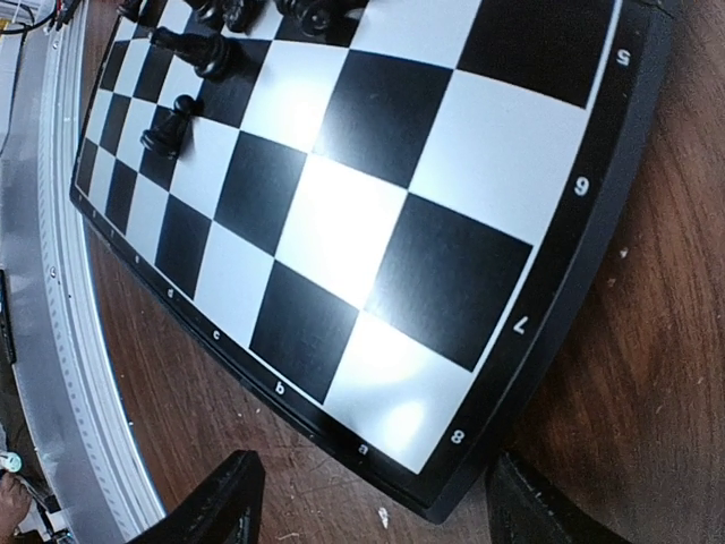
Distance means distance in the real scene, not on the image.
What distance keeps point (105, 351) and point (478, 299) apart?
245 millimetres

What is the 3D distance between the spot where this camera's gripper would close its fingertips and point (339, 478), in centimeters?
4.0

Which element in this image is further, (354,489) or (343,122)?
(354,489)

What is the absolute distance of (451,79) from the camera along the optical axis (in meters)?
0.084

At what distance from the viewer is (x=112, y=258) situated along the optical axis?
19.8 cm

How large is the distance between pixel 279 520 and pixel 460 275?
0.136 metres

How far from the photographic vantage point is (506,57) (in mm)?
77

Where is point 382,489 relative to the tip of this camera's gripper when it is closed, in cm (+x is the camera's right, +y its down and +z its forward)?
(0.2, 0.9, 0.7)

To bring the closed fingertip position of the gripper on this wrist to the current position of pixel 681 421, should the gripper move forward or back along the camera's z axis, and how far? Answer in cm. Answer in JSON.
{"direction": "back", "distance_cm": 2.1}

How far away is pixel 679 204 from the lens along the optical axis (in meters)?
0.071

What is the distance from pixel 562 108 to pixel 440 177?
0.109 feet

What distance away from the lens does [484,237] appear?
8.4 centimetres

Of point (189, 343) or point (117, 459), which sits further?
point (117, 459)

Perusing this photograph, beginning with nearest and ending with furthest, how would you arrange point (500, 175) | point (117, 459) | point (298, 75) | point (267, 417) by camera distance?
point (500, 175) → point (298, 75) → point (267, 417) → point (117, 459)

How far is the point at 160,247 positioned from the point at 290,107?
0.082m

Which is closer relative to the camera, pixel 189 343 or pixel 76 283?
pixel 189 343

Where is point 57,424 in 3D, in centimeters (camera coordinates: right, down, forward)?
(-35.5, 17.7, 31.4)

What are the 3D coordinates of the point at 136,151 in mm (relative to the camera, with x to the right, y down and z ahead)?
(-109, -55, 153)

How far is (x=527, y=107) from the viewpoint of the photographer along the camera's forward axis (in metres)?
0.077

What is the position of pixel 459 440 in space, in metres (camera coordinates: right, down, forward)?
(0.023, 0.043, 0.088)

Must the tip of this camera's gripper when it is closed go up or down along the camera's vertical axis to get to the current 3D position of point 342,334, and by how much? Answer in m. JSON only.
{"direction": "up", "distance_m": 0.037}

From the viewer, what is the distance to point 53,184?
0.845ft

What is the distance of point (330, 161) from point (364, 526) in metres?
0.125

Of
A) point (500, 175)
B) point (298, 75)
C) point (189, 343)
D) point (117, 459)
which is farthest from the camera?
point (117, 459)

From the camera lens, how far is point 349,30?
0.315 feet

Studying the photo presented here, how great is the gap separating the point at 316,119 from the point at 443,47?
40mm

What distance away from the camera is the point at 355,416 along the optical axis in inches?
4.01
